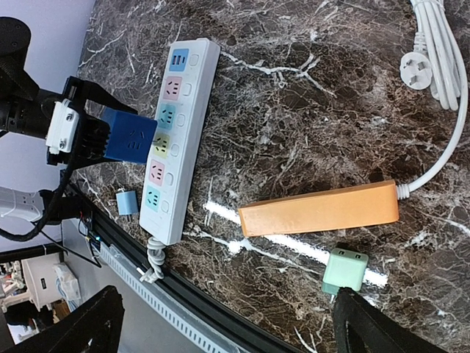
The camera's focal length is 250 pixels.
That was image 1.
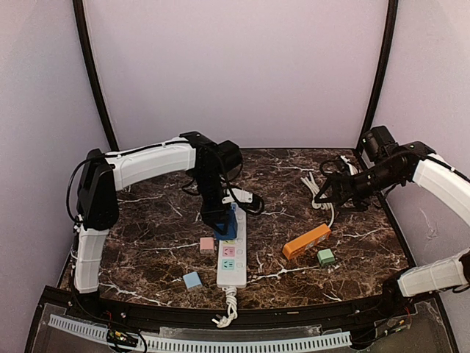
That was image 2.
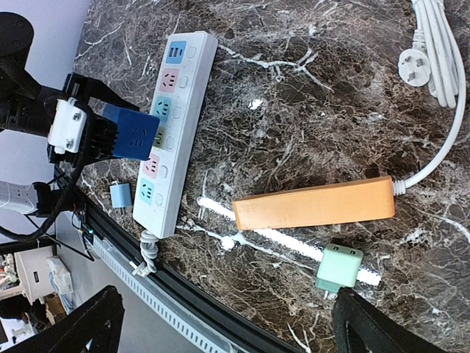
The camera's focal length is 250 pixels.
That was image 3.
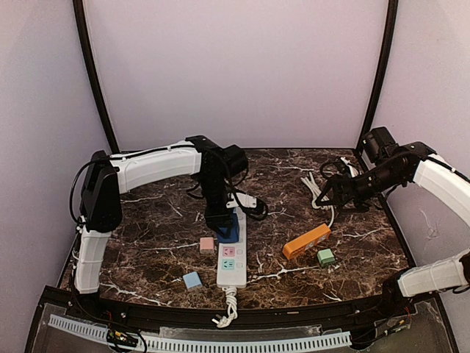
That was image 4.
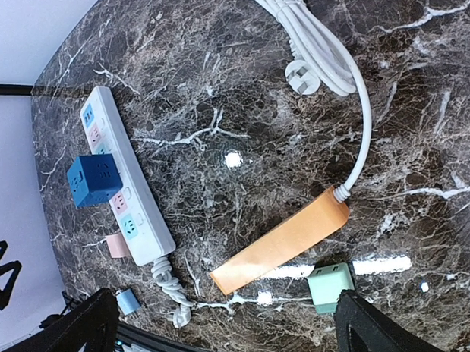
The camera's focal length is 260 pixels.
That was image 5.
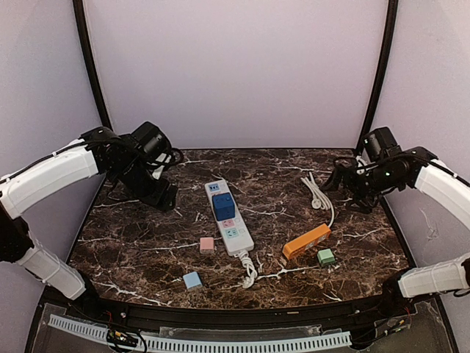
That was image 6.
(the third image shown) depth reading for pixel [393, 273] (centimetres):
20.8
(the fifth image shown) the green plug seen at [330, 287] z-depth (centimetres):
22.6
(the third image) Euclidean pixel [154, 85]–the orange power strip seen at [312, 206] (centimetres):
32.5
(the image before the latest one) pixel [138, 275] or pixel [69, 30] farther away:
pixel [69, 30]
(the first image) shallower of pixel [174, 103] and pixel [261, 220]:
pixel [261, 220]
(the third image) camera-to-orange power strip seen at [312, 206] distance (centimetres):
21.0
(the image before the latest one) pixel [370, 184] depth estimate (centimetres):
22.3
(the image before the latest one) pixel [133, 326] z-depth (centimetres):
46.4
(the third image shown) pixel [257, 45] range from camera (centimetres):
28.2
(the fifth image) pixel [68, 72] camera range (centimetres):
49.3
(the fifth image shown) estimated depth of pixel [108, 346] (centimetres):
7.9
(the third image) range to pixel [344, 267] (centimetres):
21.6
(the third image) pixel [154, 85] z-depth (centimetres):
39.4
